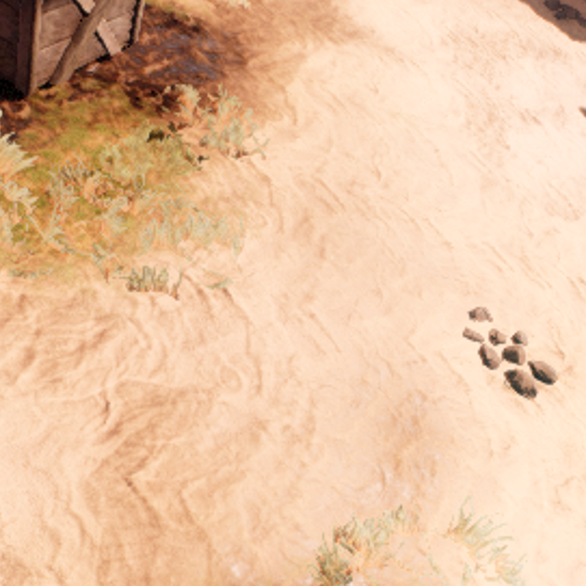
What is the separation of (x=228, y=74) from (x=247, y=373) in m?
3.19

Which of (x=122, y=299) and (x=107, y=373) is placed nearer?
(x=107, y=373)

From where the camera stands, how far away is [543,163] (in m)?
6.89

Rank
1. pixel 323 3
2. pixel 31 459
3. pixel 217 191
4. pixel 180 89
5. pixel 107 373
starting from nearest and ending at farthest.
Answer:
pixel 31 459 → pixel 107 373 → pixel 217 191 → pixel 180 89 → pixel 323 3

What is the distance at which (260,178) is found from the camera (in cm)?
502

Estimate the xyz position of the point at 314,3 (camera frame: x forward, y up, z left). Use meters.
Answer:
(7.77, 2.97, -0.26)

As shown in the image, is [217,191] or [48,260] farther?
[217,191]

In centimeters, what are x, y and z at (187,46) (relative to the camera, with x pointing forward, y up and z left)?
(610, 196, 84)

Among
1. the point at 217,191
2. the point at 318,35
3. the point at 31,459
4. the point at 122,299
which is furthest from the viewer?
the point at 318,35

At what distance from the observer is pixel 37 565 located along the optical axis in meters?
2.62

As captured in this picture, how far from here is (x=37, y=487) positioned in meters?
2.88

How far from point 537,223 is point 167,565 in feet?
14.6

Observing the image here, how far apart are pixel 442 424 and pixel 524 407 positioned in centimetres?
69

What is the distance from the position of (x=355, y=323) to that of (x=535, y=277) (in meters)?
1.90

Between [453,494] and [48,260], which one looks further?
[48,260]

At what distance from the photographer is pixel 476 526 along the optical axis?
3271 mm

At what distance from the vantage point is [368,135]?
19.5 feet

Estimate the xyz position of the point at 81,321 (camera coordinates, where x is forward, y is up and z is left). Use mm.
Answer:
(3614, -168, 1064)

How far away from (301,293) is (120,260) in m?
1.07

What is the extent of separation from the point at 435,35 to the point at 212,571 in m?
7.10

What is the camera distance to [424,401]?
397 centimetres

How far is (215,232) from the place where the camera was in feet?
13.8

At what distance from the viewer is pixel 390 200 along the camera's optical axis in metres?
5.36
